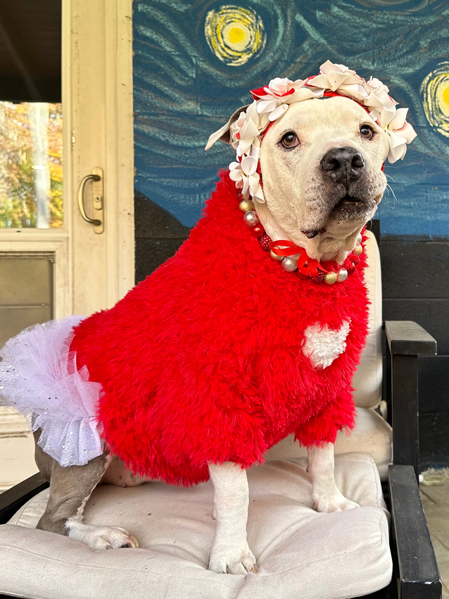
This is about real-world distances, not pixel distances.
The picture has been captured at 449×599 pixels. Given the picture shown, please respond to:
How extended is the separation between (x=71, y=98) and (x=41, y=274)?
70 centimetres

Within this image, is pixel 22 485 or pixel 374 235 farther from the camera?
pixel 374 235

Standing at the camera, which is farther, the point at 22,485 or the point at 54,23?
the point at 54,23

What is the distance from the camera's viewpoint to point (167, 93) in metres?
2.00

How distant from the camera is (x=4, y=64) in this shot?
201 cm

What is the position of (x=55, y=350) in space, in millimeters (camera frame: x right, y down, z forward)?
(-355, 108, 1087)

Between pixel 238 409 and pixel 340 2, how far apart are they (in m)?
1.87

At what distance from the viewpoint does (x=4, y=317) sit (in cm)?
203

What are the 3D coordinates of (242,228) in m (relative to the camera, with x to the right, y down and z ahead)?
(0.03, -0.12, 0.91)

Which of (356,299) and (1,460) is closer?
(356,299)

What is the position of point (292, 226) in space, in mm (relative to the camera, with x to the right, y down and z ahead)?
(117, -125, 889)

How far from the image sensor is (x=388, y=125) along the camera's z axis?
0.93 metres

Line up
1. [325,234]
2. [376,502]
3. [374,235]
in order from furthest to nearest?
[374,235], [376,502], [325,234]

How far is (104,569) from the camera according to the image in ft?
2.60

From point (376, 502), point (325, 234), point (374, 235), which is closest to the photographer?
point (325, 234)

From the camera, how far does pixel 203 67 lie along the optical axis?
2010 mm

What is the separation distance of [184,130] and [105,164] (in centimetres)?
34

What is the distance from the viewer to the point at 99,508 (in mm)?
1069

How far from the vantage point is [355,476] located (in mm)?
1161

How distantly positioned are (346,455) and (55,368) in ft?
2.39

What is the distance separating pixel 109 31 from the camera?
197cm

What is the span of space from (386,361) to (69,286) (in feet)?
4.20

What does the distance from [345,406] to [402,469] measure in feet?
0.93
